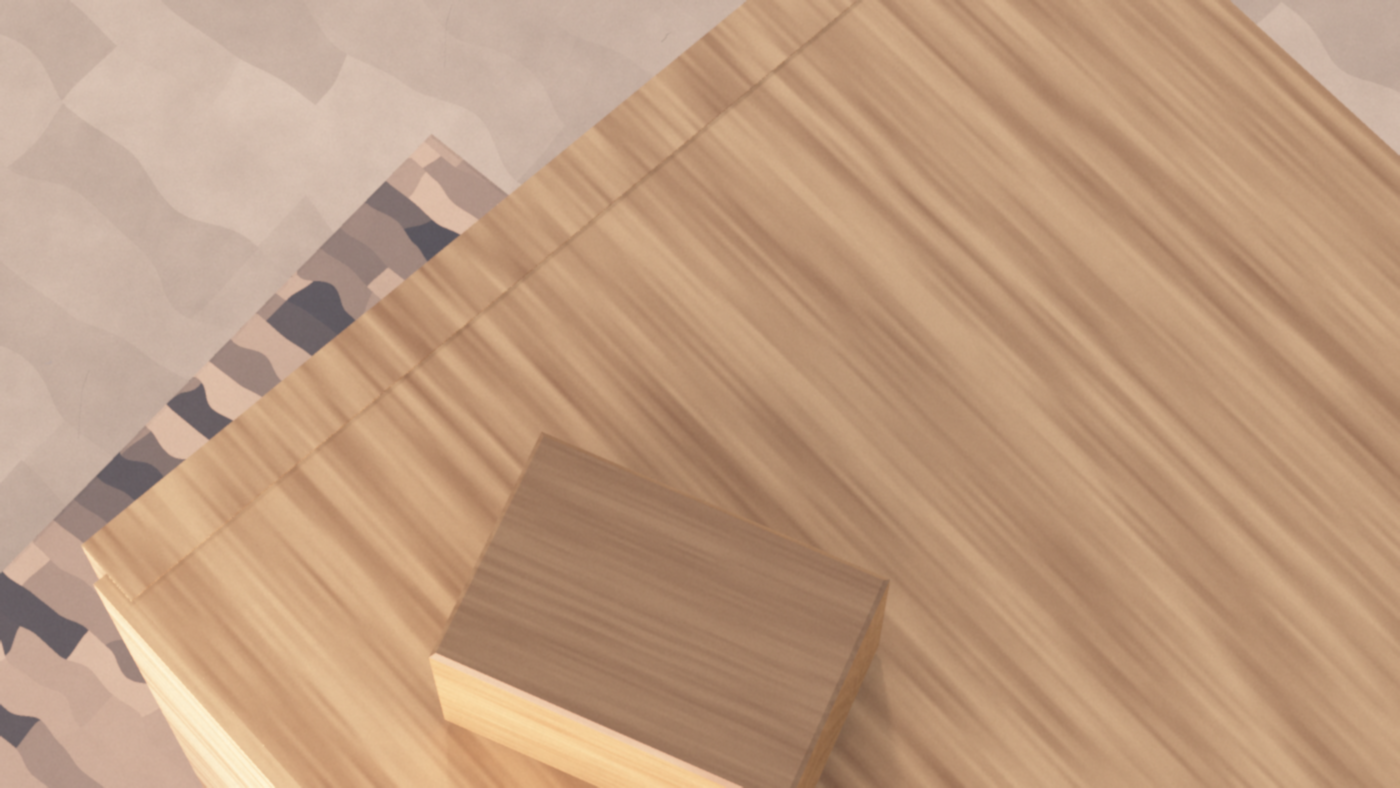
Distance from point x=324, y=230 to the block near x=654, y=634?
161.2 cm
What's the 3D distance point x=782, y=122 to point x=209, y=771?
21.3 cm
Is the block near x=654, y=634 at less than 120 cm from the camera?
Yes
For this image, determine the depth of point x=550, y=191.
73.9 cm
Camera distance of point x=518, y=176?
225.5 cm
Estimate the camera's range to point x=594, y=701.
64.9 cm
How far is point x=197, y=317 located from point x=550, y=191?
150.8 cm
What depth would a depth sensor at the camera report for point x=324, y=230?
224.0 cm
